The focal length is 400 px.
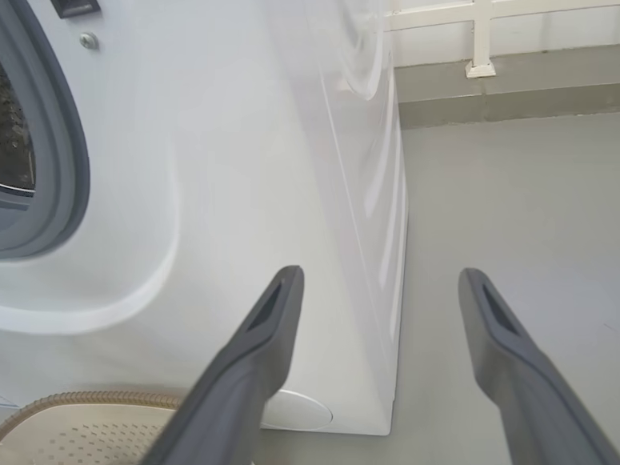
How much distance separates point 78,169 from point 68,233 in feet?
0.224

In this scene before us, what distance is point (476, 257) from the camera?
57.5 centimetres

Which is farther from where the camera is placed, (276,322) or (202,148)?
(202,148)

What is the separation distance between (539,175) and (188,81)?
69.9 centimetres

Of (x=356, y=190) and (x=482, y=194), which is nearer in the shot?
(x=356, y=190)

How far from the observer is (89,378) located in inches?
16.99

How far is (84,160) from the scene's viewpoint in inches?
9.79

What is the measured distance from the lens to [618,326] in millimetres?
434

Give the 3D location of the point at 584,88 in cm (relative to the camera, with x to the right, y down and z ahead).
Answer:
(58.5, -30.8, 75.1)

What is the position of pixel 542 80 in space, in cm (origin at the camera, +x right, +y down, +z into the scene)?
(51.6, -33.9, 79.6)

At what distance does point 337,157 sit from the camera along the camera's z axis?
0.218 metres

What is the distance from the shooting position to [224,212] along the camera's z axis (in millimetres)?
222

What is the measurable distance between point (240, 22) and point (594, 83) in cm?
89.7

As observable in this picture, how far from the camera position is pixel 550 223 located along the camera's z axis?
58.6cm

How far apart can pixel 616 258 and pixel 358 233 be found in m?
0.477

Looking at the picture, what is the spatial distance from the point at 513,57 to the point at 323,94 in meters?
0.952

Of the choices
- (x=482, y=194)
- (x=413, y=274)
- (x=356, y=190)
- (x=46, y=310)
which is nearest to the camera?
(x=356, y=190)

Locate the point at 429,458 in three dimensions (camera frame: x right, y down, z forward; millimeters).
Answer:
(121, 231, 395)

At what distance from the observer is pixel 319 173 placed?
0.197 meters

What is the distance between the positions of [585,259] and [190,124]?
56.8 cm

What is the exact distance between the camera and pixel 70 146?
23.9 cm

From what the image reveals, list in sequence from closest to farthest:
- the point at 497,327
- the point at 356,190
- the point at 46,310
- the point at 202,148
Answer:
1. the point at 497,327
2. the point at 202,148
3. the point at 356,190
4. the point at 46,310

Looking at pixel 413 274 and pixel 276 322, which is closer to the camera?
pixel 276 322
